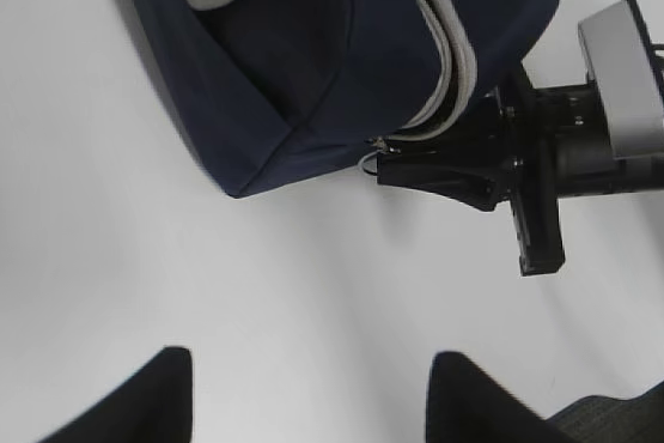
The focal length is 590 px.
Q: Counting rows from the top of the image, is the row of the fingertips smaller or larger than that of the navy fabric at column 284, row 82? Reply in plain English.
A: The row number is larger for the fingertips.
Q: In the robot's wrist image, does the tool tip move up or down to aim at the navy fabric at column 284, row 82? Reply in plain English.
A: Aiming the end effector at the navy fabric at column 284, row 82 requires, in the camera image, a move up.
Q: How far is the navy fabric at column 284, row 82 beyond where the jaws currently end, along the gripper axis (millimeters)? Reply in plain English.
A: Counting only the direction the gripper points, the navy fabric at column 284, row 82 is ahead of the jaw tips by 185 mm.
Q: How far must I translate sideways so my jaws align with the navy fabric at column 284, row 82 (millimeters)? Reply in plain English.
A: The left/right displacement of the navy fabric at column 284, row 82 relative to the tool tip is 14 mm left.
